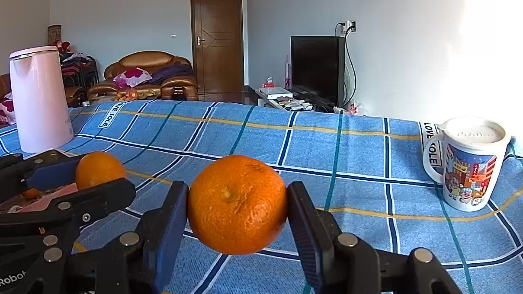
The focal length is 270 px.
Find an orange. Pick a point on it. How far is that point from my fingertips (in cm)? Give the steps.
Where the fingertips would meet: pixel (238, 192), depth ~ 12.9 cm
Orange: pixel (236, 200), depth ~ 10.4 cm
Ahead = object depth - fingertip depth = 10.4 - 12.9 = -2.5 cm
Right of the fingertips ~ -0.1 cm
Down from the fingertips ~ -0.3 cm
Straight-line distance = sqrt(ahead**2 + right**2 + down**2) = sqrt((-2.5)**2 + (-0.1)**2 + (-0.3)**2) = 2.5 cm
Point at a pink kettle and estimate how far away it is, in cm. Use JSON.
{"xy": [43, 124], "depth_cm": 44.8}
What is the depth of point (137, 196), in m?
0.309
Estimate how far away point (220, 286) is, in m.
0.185
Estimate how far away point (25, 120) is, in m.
0.429
